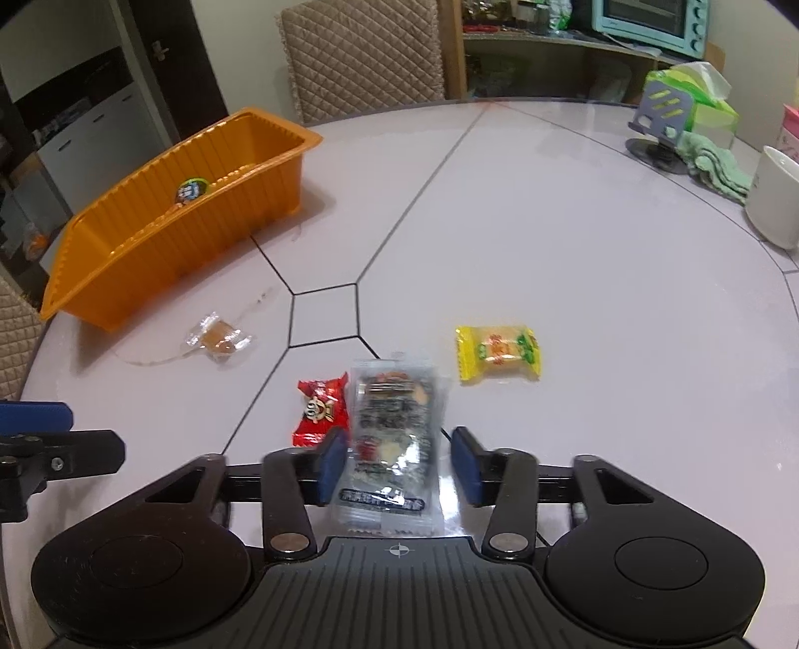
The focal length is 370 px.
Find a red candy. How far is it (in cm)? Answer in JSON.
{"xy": [320, 414], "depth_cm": 17.5}
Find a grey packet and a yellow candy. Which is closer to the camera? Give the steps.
Grey packet: pixel (393, 428), depth ≈ 16.0 cm
Yellow candy: pixel (497, 349), depth ≈ 18.9 cm
Compare the depths: 16.0 < 18.9
Closer: grey packet
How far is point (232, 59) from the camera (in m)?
0.90
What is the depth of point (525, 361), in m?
0.19
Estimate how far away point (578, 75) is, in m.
0.98
